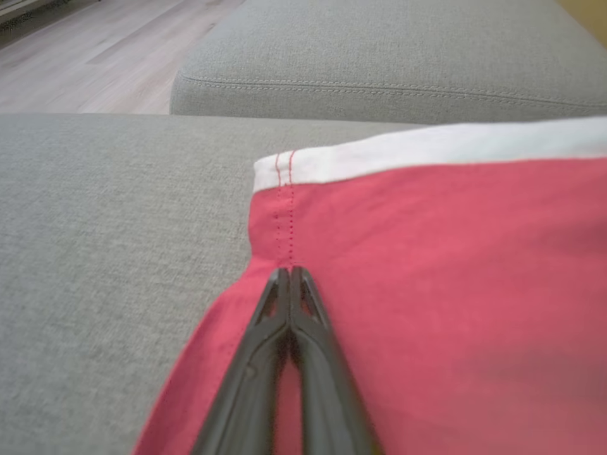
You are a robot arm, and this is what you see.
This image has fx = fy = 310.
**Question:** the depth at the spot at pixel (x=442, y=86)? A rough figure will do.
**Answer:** about 331 mm

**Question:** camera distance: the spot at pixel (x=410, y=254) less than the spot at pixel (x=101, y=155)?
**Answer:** yes

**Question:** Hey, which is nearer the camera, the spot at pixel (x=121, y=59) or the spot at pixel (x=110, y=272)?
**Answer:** the spot at pixel (x=110, y=272)

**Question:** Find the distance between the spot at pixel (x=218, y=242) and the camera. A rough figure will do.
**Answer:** about 127 mm

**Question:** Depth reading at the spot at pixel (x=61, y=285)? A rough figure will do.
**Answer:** about 112 mm

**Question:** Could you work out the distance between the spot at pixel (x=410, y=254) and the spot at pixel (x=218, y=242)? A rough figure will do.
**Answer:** about 75 mm

